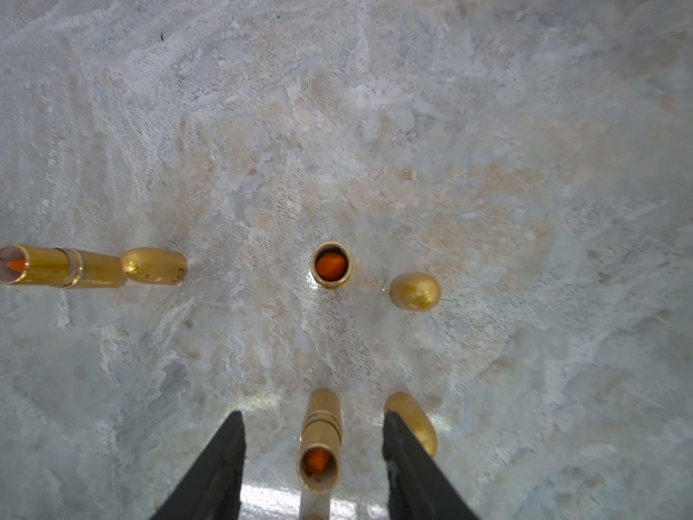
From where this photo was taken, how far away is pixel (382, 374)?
17 centimeters

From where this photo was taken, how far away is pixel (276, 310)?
17 centimeters

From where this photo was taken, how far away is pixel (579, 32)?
20 centimeters

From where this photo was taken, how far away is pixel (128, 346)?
16 centimeters

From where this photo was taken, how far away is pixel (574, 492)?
17 centimeters

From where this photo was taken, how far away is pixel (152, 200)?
17 centimeters

